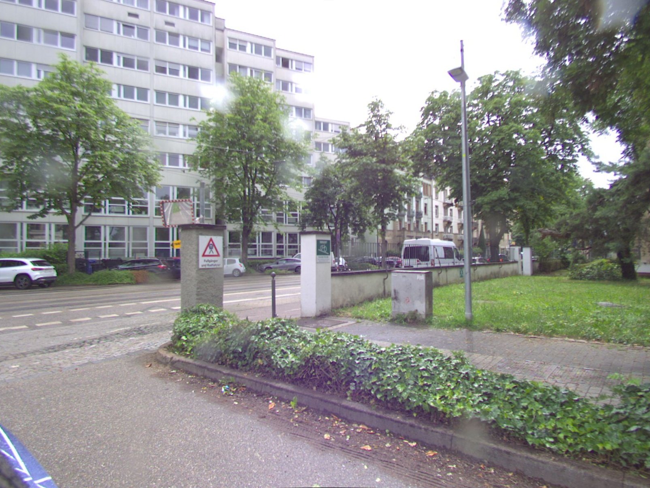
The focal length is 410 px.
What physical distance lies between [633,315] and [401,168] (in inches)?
521

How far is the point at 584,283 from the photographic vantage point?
53.2 ft

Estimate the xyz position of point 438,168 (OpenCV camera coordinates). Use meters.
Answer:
(10.15, -6.52, 35.85)

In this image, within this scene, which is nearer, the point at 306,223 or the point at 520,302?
the point at 520,302

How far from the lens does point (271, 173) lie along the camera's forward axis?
37.0 metres

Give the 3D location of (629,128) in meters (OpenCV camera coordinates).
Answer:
(6.79, -2.49, 8.91)

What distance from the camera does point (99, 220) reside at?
3516cm

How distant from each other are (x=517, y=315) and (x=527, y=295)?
524 centimetres

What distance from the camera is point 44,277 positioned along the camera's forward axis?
69.5 ft

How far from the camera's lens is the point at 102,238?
35276 mm

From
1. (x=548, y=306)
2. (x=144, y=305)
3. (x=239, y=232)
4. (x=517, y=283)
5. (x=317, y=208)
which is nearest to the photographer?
(x=548, y=306)

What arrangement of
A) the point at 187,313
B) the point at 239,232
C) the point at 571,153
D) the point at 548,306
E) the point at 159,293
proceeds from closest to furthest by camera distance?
the point at 548,306 < the point at 187,313 < the point at 159,293 < the point at 571,153 < the point at 239,232

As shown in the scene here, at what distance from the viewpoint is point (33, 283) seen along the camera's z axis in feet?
67.6

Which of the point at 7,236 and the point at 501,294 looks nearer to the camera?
the point at 501,294

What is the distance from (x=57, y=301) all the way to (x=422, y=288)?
1402cm

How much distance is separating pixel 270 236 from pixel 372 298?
3725 centimetres

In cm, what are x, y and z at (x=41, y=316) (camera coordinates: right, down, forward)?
(-781, 193, 1130)

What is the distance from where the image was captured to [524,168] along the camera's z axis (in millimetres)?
28522

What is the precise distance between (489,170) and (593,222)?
1506 cm

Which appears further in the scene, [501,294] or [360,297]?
[501,294]

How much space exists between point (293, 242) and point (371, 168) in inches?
1398

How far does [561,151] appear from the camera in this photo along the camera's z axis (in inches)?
1220

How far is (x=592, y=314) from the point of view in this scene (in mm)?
7825
